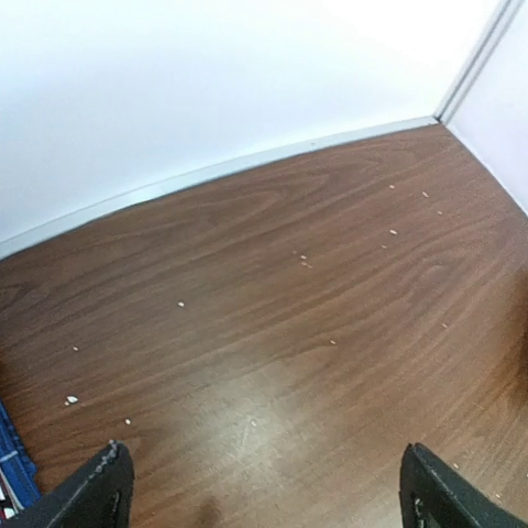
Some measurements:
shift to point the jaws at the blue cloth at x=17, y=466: 203 mm to the left, 151 mm down.
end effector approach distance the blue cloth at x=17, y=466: 80 mm.
